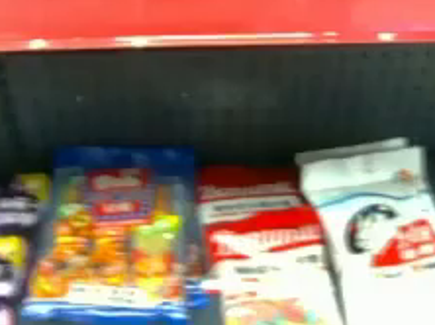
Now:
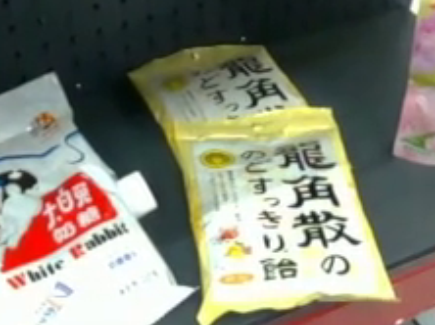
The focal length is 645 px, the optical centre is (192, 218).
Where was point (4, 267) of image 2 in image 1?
[369, 264]
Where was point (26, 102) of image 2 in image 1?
[394, 160]
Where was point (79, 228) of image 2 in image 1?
[419, 254]
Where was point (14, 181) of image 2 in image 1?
[381, 211]
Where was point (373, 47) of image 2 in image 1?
out of view
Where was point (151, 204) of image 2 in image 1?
out of view
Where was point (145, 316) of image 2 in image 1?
out of view
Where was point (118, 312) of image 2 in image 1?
[433, 315]
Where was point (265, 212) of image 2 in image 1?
out of view
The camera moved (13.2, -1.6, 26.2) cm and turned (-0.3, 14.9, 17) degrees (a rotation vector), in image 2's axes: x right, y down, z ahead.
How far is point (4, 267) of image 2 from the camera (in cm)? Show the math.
In image 1: (369, 264)
Lens distortion: small
With the camera's turn undone = (369, 264) rotated by (0.3, -14.9, -17) degrees = (204, 231)
Parallax in x = 204 − 4 = 200 px
Pixels from centre = 204 − 192 = 12 px
Depth = (focal length × move right − pixels from centre × move ahead) ÷ parallax = (645 × 13.2 − 12 × 26.2) ÷ 200 = (8514 − 314.4) ÷ 200 = 8199.6 ÷ 200 = 41.0 cm
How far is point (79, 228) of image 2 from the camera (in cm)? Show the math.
In image 1: (419, 254)
Lens distortion: small
With the camera's turn undone = (419, 254) rotated by (0.3, -14.9, -17) degrees = (245, 208)
Parallax in x = 245 − 79 = 166 px
Pixels from centre = 245 − 192 = 53 px
Depth = (focal length × move right − pixels from centre × move ahead) ÷ parallax = (645 × 13.2 − 53 × 26.2) ÷ 166 = (8514 − 1388.6) ÷ 166 = 7125.4 ÷ 166 = 42.9 cm
